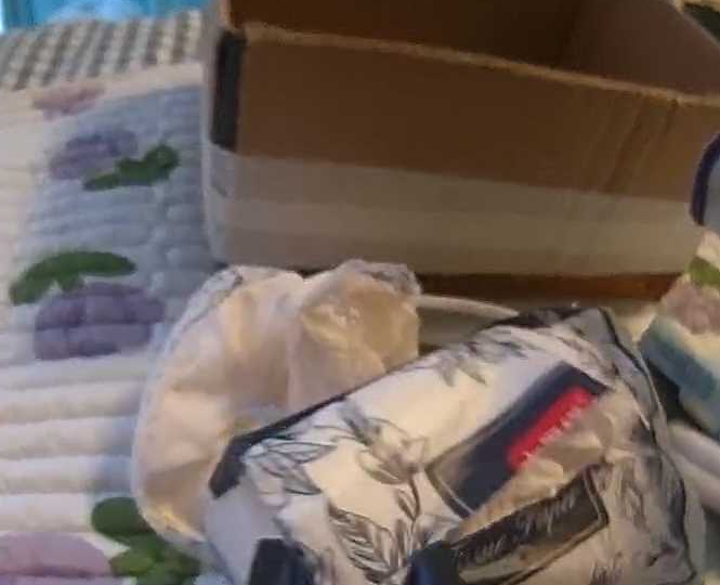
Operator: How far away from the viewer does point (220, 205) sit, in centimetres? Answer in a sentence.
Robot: The distance between the lens and point (220, 205) is 21.7 cm.
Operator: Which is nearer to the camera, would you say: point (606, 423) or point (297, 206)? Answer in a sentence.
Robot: Between point (297, 206) and point (606, 423), the nearer to the camera turns out to be point (606, 423).
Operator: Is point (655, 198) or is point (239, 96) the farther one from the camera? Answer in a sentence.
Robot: As for point (655, 198) and point (239, 96), the farther away is point (655, 198).
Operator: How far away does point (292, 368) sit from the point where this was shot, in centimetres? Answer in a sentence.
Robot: In camera coordinates, point (292, 368) has a depth of 17.5 cm.
